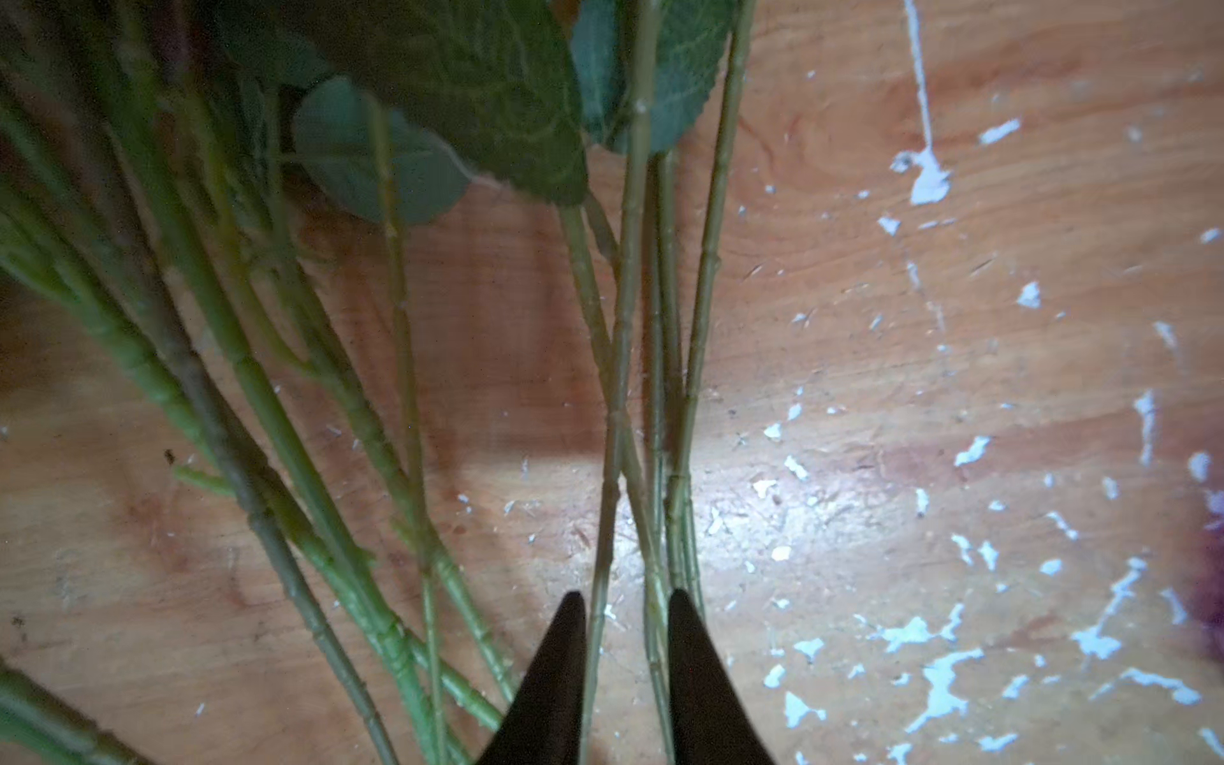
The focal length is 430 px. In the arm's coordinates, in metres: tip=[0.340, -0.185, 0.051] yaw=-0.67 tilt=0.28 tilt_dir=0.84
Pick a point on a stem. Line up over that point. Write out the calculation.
Stem: at (682, 452)
Spot straight below the gripper: (615, 517)
Gap right in the image ≈ 0.020 m
Gap up in the image ≈ 0.022 m
Image right, in the arm's axes = (cos(yaw), sin(yaw)) = (cos(-0.67), sin(-0.67)) = (0.784, -0.621)
Image up, in the arm's axes = (-sin(yaw), cos(yaw)) = (0.621, 0.784)
Move = gap right × image right + gap up × image up = 0.020 × (0.784, -0.621) + 0.022 × (0.621, 0.784) = (0.029, 0.005) m
Target = tip + move = (0.340, -0.185) + (0.029, 0.005) = (0.369, -0.180) m
Length of the move = √(0.029² + 0.005²) = 0.029 m
Lined up already (within 0.02 m)? 0.029 ≥ 0.02, so no
